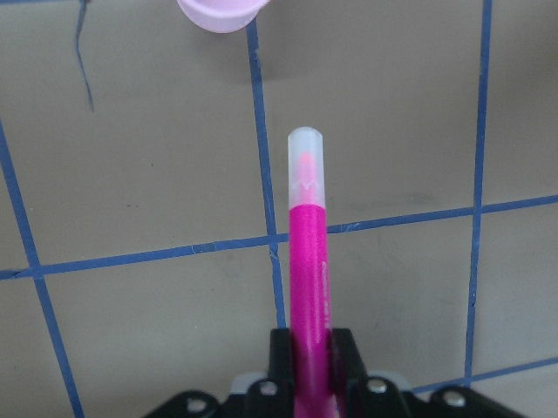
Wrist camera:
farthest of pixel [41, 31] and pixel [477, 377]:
Pixel [477, 377]
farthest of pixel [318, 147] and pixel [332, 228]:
Pixel [332, 228]
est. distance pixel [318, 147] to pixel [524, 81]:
367 mm
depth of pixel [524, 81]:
433 mm
